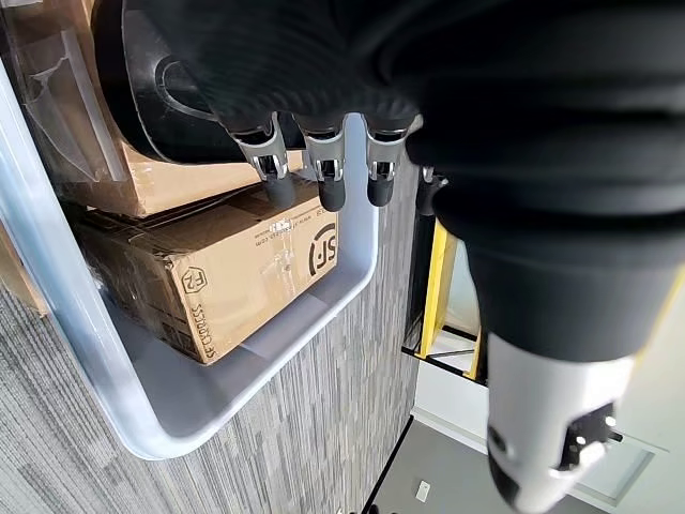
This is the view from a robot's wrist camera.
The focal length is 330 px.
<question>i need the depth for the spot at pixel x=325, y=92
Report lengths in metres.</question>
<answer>0.081</answer>
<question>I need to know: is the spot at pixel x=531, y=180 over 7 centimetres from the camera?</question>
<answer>no</answer>
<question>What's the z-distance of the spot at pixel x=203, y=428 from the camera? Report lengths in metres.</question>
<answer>0.327</answer>
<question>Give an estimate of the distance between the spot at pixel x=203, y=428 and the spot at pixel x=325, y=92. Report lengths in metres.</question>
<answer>0.341</answer>
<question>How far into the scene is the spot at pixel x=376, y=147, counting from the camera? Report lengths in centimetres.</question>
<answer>14.3</answer>
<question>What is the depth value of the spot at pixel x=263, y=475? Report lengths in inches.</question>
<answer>47.2</answer>
